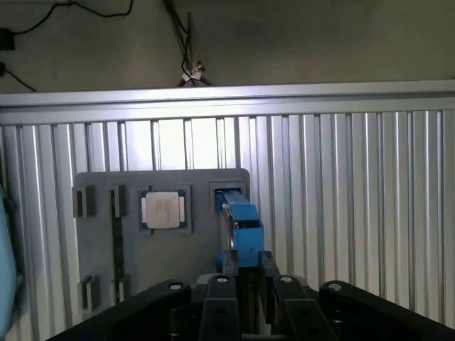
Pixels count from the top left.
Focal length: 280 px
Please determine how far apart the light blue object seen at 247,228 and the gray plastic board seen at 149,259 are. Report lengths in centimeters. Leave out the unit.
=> 20
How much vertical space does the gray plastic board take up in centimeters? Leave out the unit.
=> 3
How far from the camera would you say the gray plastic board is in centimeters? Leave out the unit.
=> 33
